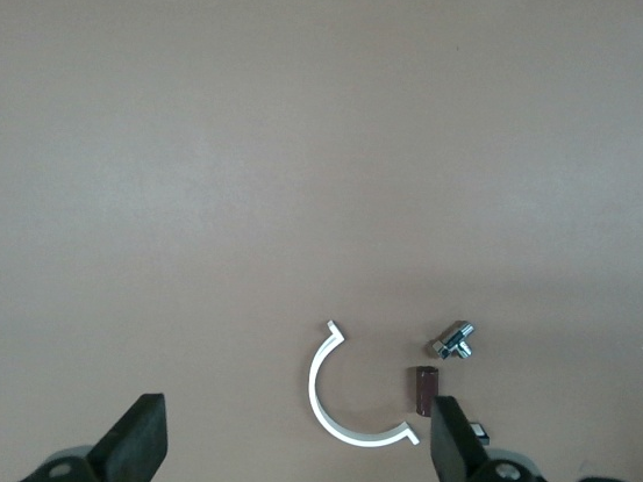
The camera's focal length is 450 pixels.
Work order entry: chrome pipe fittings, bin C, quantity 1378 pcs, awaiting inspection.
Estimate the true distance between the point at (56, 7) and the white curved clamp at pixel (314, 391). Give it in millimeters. 608 millimetres
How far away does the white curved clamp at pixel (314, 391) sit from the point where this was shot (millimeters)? 591 millimetres
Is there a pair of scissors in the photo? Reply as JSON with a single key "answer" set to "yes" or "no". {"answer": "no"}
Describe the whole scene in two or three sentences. A few small items lie on a plain beige-grey surface: a white C-shaped piece, a shiny metal fitting and a dark brown piece, with another small object partly hidden behind a gripper finger. Two dark gripper fingers reach in from the bottom edge, and the rest of the surface is mostly bare.
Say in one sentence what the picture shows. The picture shows a gripper's two dark fingers near a handful of small parts, including a white curved piece and a shiny metal one, on a plain beige-grey surface.
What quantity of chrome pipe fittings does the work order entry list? The work order entry lists 1378 pcs.
